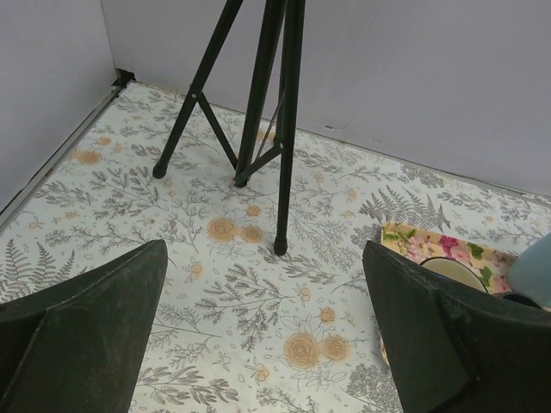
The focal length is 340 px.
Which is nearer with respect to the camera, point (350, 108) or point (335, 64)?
point (335, 64)

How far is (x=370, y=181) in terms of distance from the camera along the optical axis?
56.4 cm

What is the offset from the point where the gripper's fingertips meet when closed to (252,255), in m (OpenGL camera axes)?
(-0.020, -0.043, -0.293)

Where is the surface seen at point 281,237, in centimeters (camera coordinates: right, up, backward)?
(1.7, -3.6, -42.9)

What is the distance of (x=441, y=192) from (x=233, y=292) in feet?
1.328

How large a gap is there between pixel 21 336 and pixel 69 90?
0.568 metres

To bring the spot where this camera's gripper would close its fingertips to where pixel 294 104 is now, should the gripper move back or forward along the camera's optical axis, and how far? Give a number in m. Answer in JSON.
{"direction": "forward", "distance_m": 0.173}

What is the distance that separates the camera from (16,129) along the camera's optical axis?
442 millimetres

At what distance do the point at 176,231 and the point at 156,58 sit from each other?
33.1 centimetres

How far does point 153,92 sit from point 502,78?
56.2 cm

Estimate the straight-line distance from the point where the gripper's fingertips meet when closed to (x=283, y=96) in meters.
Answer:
0.218

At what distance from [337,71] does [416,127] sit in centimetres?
17.3

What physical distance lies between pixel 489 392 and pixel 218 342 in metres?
0.337

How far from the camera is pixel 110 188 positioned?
0.464m

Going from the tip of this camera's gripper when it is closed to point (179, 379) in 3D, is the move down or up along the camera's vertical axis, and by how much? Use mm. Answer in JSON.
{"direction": "down", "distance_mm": 156}

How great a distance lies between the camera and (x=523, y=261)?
0.461 meters

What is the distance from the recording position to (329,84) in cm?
55.8

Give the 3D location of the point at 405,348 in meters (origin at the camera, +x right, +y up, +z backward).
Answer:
(0.043, -0.044, -0.106)

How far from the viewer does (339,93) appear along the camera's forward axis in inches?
22.27

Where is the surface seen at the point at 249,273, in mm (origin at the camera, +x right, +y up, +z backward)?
(-25, -80, -427)

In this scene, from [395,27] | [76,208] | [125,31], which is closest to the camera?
[76,208]

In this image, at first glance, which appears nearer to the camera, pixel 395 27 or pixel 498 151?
pixel 395 27

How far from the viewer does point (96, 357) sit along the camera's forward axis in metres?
0.089

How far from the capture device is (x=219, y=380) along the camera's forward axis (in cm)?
35.0

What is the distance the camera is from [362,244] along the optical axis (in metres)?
0.485

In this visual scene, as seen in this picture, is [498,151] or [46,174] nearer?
[46,174]

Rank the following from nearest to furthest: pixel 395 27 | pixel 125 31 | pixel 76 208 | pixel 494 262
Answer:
pixel 76 208
pixel 395 27
pixel 494 262
pixel 125 31
